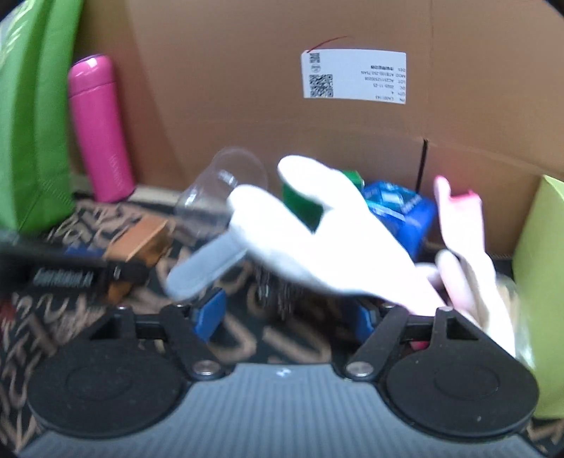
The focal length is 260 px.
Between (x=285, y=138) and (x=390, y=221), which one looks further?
(x=285, y=138)

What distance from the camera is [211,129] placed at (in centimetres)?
24.4

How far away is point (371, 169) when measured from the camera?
0.671 feet

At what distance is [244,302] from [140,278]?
0.071 m

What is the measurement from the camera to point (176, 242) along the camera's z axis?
0.736ft

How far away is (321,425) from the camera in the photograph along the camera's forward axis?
0.040 m

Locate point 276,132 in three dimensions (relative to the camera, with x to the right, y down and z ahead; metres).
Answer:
(-0.005, -0.083, 0.219)

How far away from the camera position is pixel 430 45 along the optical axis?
0.422ft

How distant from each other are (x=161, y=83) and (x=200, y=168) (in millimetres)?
109

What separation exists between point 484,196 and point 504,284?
0.078m

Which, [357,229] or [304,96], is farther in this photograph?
[304,96]

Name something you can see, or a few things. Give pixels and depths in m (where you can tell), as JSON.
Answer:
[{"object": "blue packet", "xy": [398, 211], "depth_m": 0.158}, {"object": "white glove", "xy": [331, 243], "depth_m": 0.138}, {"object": "lime box", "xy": [539, 282]}, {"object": "pink glove", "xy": [462, 226], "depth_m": 0.148}, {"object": "steel scourer", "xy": [282, 285]}]

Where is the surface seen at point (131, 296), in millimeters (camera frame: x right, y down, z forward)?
(-115, 53, 172)

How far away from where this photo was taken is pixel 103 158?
0.880 ft

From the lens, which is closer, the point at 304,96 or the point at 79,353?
the point at 79,353

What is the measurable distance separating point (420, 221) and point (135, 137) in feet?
1.100

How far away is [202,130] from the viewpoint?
9.75 inches

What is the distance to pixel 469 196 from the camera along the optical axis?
0.168 m
